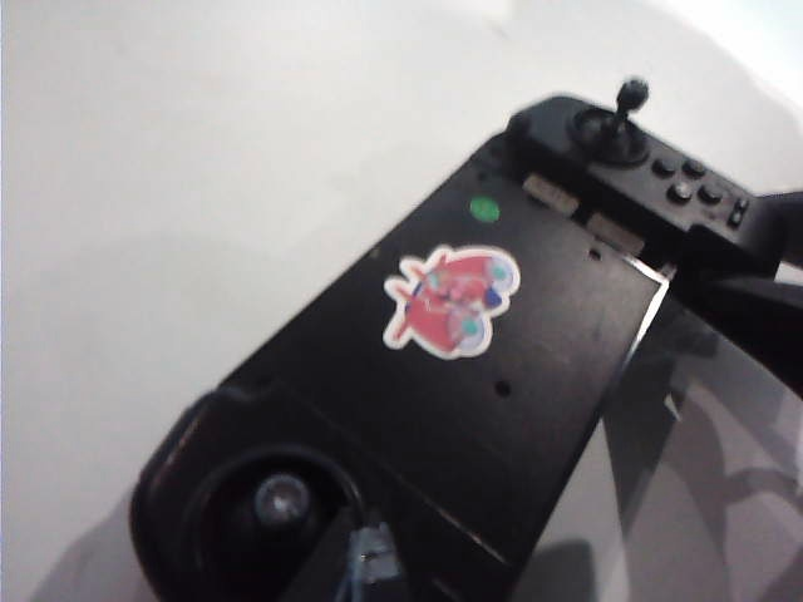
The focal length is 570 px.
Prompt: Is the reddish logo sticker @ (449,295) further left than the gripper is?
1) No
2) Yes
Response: 1)

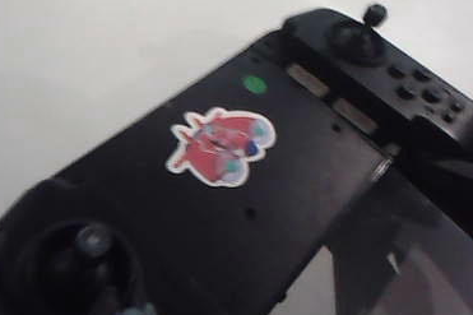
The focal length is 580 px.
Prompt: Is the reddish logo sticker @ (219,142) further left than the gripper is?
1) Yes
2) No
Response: 2)

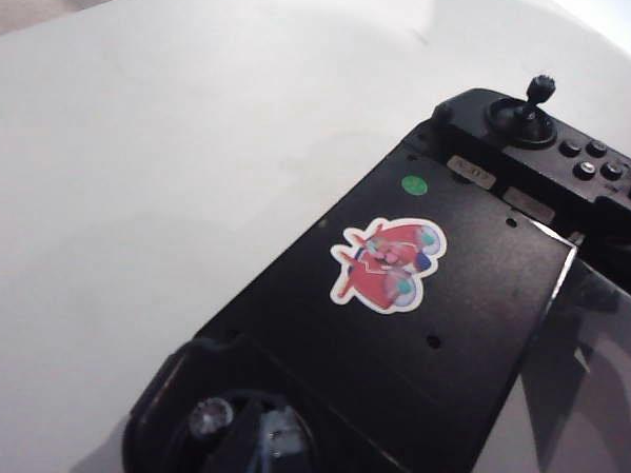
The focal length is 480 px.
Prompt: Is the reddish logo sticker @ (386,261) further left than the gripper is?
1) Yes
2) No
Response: 2)

